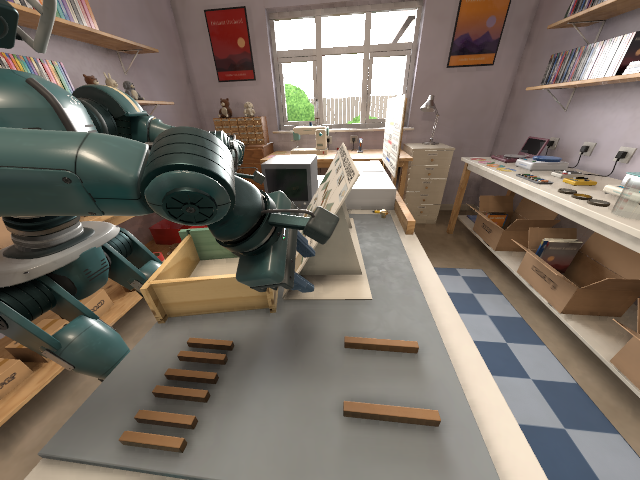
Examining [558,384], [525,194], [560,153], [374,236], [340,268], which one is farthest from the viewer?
[560,153]

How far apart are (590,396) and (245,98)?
11.422 ft

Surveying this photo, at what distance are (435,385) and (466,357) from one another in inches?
3.59

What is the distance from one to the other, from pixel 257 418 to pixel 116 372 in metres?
0.250

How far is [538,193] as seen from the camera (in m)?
1.241

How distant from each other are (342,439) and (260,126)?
2.726 meters

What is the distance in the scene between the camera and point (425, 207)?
2.517m

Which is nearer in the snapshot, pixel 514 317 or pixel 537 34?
pixel 514 317

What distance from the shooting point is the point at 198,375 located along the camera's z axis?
0.339m

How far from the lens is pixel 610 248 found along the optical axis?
4.032 ft

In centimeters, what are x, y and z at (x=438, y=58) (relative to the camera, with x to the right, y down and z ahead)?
(116.4, -178.3, 222.7)

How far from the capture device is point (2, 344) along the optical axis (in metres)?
1.133

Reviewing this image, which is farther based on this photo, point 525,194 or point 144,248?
point 525,194

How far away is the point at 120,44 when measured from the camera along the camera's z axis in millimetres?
1596

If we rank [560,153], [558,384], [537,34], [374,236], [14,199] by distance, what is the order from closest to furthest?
1. [14,199]
2. [374,236]
3. [558,384]
4. [560,153]
5. [537,34]

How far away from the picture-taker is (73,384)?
1148 millimetres

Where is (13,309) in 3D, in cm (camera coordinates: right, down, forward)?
(-70.1, 15.9, 51.9)

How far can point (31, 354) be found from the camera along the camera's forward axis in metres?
1.012

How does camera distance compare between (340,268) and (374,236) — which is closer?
(340,268)

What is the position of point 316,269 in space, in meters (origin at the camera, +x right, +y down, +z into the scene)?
(-0.008, 0.071, 0.548)

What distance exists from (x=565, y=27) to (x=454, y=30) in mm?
847

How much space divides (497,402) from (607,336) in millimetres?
1356

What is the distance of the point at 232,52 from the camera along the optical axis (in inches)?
93.43
